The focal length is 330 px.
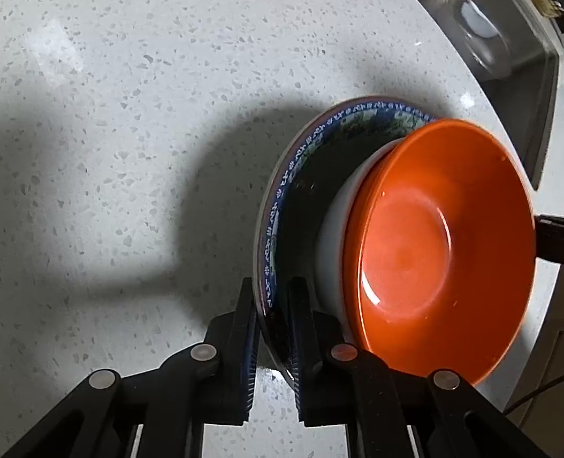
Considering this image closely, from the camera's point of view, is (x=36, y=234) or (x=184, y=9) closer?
(x=36, y=234)

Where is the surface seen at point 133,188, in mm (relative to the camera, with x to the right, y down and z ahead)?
(-55, -15, 114)

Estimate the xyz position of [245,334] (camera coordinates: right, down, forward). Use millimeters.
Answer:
(-10, 29, 87)

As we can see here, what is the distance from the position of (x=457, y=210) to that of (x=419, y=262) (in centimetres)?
3.4

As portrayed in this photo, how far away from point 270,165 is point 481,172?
102mm

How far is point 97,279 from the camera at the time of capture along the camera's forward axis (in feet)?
0.343

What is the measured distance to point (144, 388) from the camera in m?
0.067

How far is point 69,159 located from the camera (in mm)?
103

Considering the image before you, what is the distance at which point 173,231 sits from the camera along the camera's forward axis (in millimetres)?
119

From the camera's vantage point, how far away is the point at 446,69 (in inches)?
8.53

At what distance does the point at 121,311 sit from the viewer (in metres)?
0.107

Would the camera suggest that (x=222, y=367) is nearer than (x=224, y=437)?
Yes

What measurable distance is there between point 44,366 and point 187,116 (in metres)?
0.115

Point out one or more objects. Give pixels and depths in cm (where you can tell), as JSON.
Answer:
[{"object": "speckled white tabletop", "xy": [73, 75], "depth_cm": 10.4}, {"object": "white bowl", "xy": [332, 230], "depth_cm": 11.0}, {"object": "orange bowl", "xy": [439, 246], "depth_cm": 15.8}, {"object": "sink", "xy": [473, 22], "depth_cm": 68.1}, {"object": "blue-patterned plate", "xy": [287, 182]}]

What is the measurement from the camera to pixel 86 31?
0.106m

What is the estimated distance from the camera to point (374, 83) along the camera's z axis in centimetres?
17.6

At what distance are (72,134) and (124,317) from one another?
0.072 metres

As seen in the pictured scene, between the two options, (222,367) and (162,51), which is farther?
(162,51)
